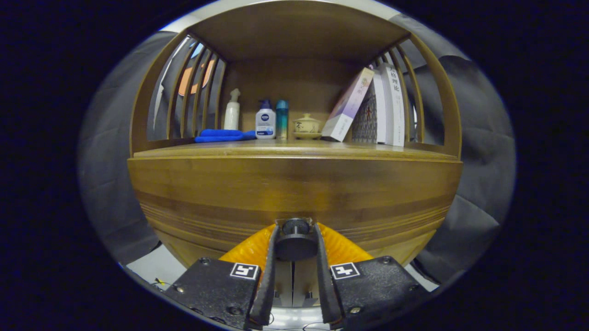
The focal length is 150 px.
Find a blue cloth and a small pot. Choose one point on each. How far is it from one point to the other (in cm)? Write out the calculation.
Blue cloth: pixel (211, 136), depth ≈ 31.3 cm
Small pot: pixel (305, 124), depth ≈ 38.3 cm
Difference across the image ≈ 23.7 cm
Depth difference = 38.3 - 31.3 = 7.0 cm
Straight-line distance = √(difference across the image² + depth difference²) = √(23.7² + 7.0²) = 24.7 cm
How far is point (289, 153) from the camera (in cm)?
13.2
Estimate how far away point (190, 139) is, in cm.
29.0
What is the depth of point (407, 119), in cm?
26.8
